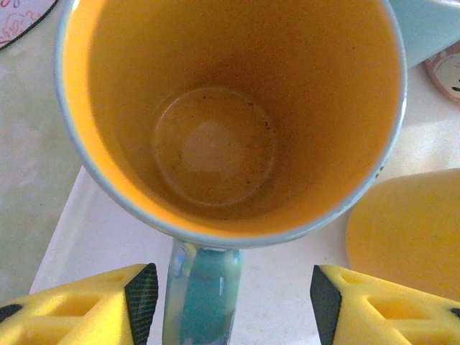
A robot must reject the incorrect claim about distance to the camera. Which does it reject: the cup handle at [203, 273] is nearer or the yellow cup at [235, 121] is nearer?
The yellow cup is nearer.
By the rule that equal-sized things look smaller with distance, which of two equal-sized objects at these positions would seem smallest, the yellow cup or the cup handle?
The yellow cup.
